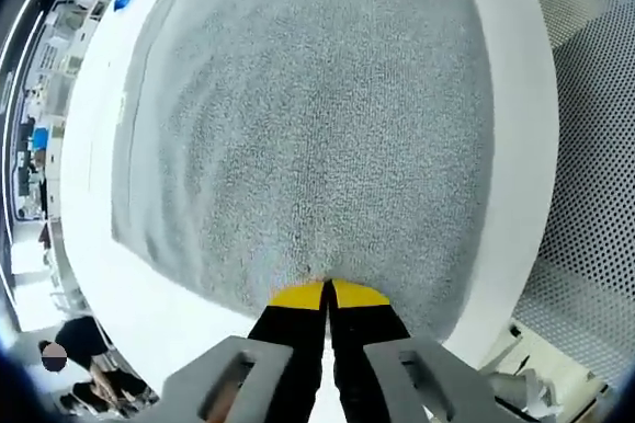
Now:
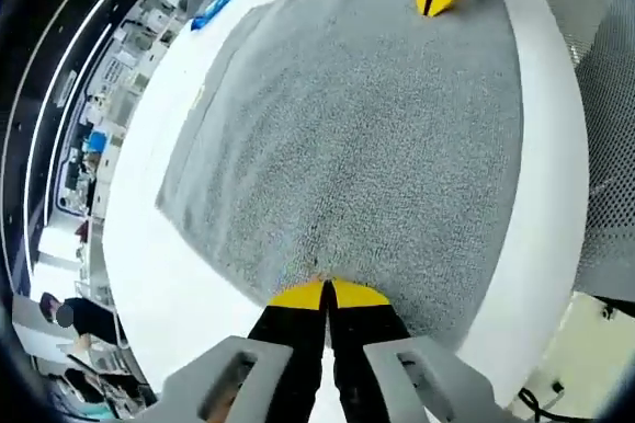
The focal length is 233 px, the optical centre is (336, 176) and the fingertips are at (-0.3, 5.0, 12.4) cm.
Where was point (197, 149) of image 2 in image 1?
[137, 169]
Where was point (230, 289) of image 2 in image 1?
[228, 313]
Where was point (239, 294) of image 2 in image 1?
[239, 315]
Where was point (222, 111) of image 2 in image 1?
[150, 122]
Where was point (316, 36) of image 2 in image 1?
[244, 11]
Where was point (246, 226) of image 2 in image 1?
[219, 246]
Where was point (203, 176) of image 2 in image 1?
[153, 200]
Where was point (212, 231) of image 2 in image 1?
[183, 258]
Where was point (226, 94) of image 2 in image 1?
[151, 99]
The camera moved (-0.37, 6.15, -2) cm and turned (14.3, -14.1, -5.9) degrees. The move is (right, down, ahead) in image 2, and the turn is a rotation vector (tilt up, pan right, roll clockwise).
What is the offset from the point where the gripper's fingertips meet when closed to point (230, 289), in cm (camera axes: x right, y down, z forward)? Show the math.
In image 1: (228, 313)
Lens distortion: too large to triangulate
Depth ≈ 15.5 cm
Right of the camera ≈ -8.4 cm
Down from the camera ≈ 9.0 cm
From the fingertips = (right, down, depth) − fingertips = (-8.4, 9.0, 15.5) − (-0.3, 5.0, 12.4) = (-8.1, 4.0, 3.1) cm
Is that point where the fingertips would close? no
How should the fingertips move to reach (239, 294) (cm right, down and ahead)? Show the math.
In image 1: (239, 315)
Lens distortion: too large to triangulate
Depth ≈ 15.0 cm
Right of the camera ≈ -7.4 cm
Down from the camera ≈ 9.0 cm
From the fingertips = (right, down, depth) − fingertips = (-7.4, 9.0, 15.0) − (-0.3, 5.0, 12.4) = (-7.1, 4.0, 2.6) cm
Is that point where the fingertips would close? no
